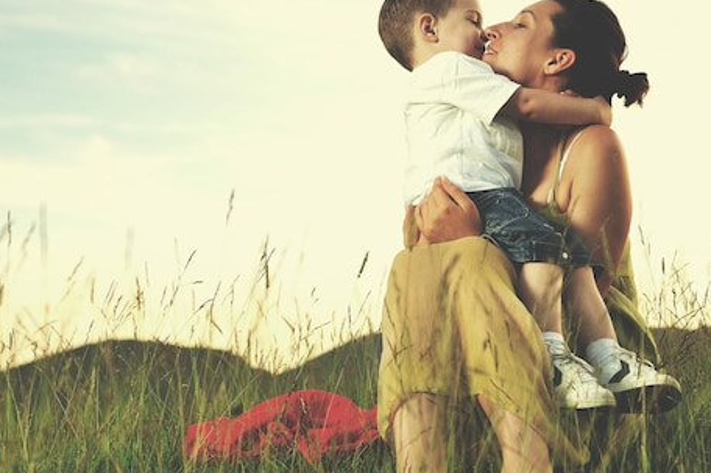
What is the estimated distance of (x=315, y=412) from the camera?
12.7 ft

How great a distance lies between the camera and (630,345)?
3.40 metres

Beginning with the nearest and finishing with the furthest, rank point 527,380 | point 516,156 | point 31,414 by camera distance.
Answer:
point 527,380, point 516,156, point 31,414

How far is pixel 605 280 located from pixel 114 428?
66.9 inches

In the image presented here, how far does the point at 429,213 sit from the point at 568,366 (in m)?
0.61

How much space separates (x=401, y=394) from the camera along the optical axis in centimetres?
298

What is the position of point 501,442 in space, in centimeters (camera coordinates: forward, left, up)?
(287, -39, -55)

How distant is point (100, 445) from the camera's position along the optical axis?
355cm

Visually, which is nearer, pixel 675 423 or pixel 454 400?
pixel 454 400

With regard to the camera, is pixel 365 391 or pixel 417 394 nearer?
pixel 417 394

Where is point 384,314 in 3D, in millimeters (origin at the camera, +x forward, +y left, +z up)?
(3120, -84, -228)

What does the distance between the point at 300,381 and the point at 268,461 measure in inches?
44.2

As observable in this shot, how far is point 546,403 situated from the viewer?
111 inches

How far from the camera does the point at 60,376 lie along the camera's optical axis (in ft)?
12.4

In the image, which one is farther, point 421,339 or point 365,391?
point 365,391

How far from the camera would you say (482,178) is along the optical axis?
3.22 metres

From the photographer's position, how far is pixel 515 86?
3201mm

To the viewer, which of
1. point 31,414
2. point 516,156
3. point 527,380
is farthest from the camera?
point 31,414

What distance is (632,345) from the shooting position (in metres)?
3.40

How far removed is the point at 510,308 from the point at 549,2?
1163mm

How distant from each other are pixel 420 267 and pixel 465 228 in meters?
0.17

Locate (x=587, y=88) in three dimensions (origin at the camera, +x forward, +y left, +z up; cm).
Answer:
(346, -75, 48)

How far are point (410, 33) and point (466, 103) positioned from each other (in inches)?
25.6
